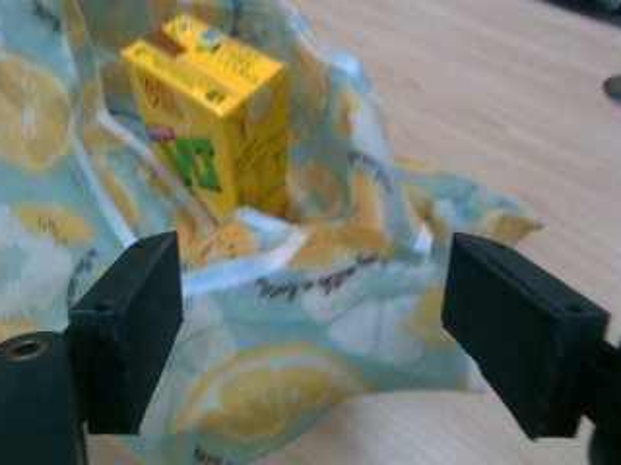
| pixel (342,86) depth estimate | 19 cm |
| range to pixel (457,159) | 30 cm |
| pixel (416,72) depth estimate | 35 cm |
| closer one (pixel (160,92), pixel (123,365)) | pixel (123,365) |
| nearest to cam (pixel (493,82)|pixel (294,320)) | pixel (294,320) |
